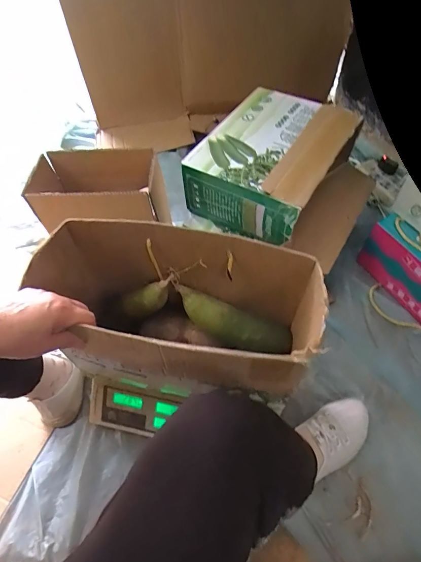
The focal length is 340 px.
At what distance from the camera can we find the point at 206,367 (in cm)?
39.1

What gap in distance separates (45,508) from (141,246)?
1.660 feet

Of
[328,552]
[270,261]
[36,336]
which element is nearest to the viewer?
[36,336]

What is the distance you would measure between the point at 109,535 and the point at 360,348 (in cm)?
65.0

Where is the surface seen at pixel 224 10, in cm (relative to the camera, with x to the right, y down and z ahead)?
(4.6, -84.9, 107.2)

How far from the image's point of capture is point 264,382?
0.40 m

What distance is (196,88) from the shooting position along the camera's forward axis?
3.975 ft

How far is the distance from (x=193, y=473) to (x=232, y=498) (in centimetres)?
3.5

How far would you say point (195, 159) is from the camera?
2.348 ft

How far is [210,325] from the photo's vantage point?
21.70 inches

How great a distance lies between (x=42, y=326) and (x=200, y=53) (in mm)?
1097

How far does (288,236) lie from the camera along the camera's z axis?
0.66m

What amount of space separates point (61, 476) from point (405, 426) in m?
0.66

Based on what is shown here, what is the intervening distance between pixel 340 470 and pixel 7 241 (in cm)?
105.0

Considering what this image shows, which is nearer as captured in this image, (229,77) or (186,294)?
(186,294)

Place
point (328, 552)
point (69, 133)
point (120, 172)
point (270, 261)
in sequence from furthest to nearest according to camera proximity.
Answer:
point (69, 133) > point (120, 172) > point (328, 552) > point (270, 261)

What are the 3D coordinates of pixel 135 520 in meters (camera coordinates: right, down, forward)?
(-0.062, 0.197, 0.281)

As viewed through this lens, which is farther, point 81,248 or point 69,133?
point 69,133

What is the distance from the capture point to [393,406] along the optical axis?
2.271 feet

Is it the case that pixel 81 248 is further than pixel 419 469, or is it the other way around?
pixel 419 469

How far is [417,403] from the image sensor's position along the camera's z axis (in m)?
0.72

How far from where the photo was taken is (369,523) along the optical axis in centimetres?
57.2

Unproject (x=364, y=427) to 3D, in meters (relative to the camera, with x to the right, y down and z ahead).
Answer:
(0.286, 0.271, 0.629)
